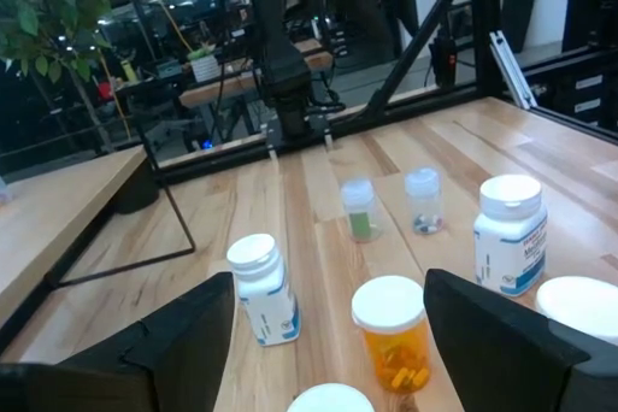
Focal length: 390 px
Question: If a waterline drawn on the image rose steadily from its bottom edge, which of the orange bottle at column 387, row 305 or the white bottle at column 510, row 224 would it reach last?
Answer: the white bottle

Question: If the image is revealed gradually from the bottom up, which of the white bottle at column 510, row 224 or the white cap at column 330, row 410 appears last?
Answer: the white bottle

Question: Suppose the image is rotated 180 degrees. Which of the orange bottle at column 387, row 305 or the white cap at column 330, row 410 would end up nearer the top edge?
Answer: the white cap

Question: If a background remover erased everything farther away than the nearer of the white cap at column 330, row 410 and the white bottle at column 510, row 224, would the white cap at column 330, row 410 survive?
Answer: yes

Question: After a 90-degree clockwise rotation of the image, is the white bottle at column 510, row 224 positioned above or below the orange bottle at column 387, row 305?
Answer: below

